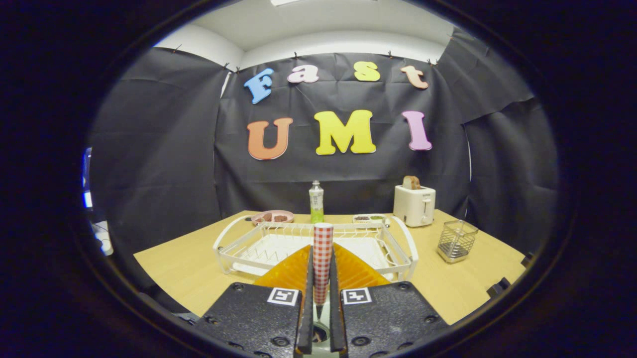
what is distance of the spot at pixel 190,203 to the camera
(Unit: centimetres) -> Approx. 68.1 centimetres
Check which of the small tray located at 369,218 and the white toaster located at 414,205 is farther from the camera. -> The small tray
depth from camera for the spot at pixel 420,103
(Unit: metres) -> Approx. 0.792 metres
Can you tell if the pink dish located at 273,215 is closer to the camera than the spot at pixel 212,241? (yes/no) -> No
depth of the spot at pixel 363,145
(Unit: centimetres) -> Approx. 87.0 centimetres
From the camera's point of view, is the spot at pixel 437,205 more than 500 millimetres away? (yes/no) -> Yes
